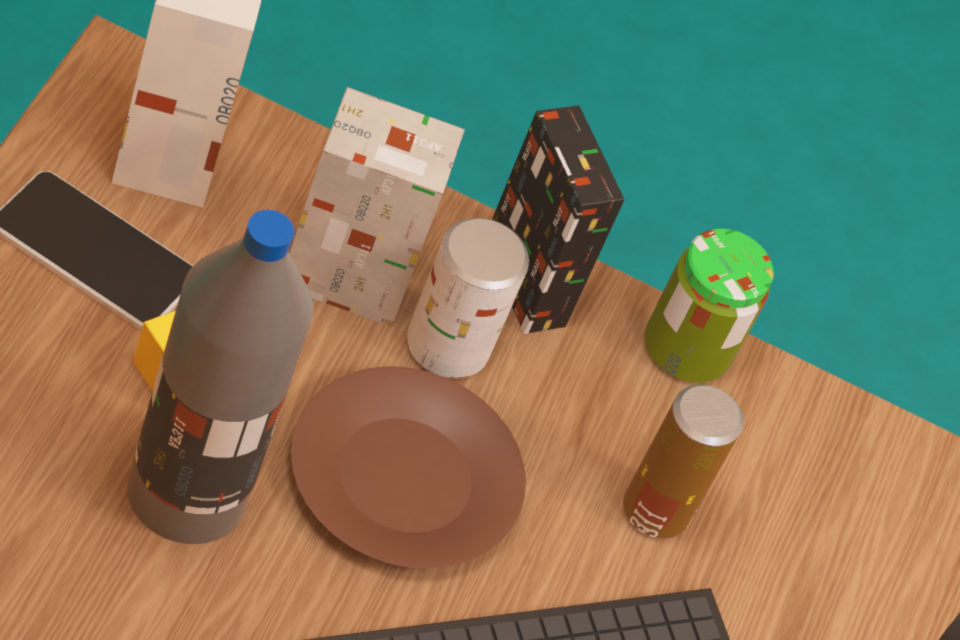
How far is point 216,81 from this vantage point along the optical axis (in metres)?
2.16

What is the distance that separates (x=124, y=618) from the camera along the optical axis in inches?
80.25

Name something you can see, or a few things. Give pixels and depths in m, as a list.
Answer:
- phone (93, 249): 2.211 m
- can (682, 461): 2.112 m

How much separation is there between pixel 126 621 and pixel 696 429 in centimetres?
42.4

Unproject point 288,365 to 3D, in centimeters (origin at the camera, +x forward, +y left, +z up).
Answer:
(194.3, 12.7, -3.0)

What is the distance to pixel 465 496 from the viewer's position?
2167mm

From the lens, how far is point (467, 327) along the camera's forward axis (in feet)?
7.14

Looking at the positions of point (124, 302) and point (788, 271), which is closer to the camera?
point (124, 302)

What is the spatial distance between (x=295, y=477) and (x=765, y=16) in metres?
1.73

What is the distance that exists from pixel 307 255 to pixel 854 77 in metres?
1.61

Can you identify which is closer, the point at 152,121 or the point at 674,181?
the point at 152,121

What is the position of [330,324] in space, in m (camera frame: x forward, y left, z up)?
(2.236, 0.114, -0.003)

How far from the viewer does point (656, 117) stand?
3554mm

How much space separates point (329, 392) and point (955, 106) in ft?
5.60

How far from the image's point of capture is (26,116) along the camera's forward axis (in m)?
2.28

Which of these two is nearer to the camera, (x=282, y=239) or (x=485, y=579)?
(x=282, y=239)

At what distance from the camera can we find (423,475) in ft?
7.12

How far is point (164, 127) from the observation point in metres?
2.21
